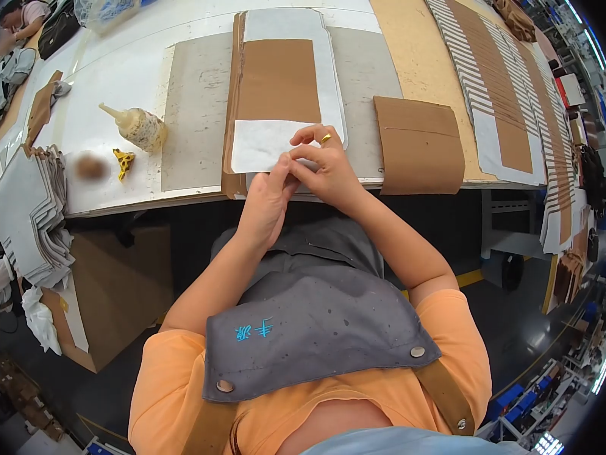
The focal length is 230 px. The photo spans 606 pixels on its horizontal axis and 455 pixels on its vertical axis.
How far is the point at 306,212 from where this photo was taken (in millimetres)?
507

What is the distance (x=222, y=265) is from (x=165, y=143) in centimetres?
27.9

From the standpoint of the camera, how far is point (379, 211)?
0.999ft

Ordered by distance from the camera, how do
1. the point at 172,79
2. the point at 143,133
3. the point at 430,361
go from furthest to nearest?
the point at 172,79
the point at 143,133
the point at 430,361

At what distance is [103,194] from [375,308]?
53.2 centimetres

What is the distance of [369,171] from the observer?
1.328ft

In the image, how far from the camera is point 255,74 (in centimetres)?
34.6

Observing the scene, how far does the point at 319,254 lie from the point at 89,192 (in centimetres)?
51.2

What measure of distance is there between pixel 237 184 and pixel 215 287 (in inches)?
6.74

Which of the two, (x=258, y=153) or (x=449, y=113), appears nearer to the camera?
(x=258, y=153)

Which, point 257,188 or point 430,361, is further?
point 257,188

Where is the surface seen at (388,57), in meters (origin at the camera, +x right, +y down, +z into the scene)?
(0.200, -0.373, 0.391)

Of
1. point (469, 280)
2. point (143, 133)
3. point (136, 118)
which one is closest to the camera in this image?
point (136, 118)

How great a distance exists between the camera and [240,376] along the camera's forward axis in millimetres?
167

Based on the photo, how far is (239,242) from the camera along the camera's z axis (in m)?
0.27

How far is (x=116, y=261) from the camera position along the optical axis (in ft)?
1.90

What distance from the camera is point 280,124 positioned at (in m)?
0.33

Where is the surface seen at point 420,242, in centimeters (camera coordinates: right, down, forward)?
(17.2, 2.3, 31.2)

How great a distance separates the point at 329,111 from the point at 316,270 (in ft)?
0.86

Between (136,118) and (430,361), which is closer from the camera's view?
(430,361)

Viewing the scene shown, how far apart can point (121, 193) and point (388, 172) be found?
0.52m

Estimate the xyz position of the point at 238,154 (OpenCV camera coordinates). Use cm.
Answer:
(-9.1, -10.3, 30.9)

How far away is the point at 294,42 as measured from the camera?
1.147 ft
